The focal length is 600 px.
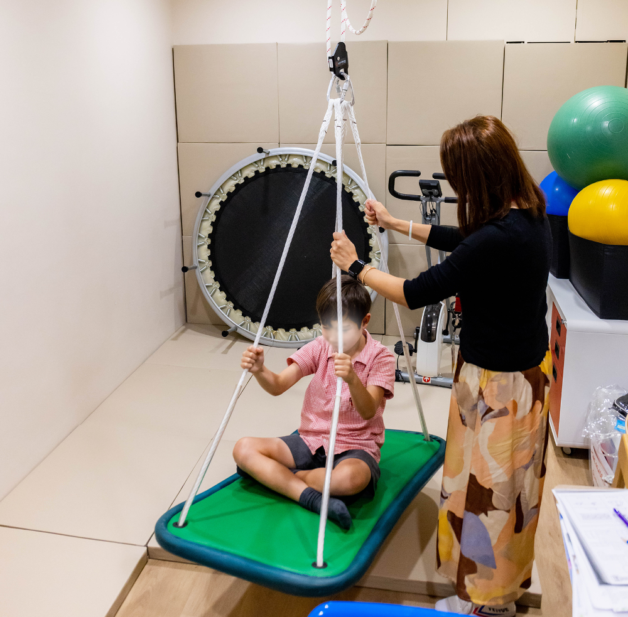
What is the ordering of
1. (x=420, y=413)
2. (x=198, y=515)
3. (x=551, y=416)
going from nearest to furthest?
(x=198, y=515)
(x=420, y=413)
(x=551, y=416)

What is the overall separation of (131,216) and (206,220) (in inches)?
22.6

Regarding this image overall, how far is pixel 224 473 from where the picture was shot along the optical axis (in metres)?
2.45

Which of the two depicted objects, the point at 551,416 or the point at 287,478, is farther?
the point at 551,416

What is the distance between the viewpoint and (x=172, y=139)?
3830mm

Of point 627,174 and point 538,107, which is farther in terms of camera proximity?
point 538,107

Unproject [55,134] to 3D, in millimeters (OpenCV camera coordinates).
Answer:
(-1115, -753, 2570)

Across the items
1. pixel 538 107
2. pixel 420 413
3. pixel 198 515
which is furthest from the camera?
pixel 538 107

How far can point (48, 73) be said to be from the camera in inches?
98.6

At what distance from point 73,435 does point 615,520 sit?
2.41 meters

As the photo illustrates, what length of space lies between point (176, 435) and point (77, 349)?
2.04 feet

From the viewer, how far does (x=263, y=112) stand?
12.3 feet

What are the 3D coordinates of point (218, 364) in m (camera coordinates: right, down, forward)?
(-0.57, 0.33, 3.53)

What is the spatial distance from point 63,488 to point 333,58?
1884 millimetres

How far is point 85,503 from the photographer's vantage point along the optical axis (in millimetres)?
2262

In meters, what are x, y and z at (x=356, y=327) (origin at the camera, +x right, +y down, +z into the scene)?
(0.14, 0.06, 1.95)

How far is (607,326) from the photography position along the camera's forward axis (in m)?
2.40

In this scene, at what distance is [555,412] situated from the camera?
8.64 ft

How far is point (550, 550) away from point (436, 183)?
1.78 m

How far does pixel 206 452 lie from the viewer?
2.59 metres

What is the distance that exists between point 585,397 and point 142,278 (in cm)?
242

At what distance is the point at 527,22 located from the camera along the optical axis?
3.41 m

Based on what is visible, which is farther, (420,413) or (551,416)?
(551,416)
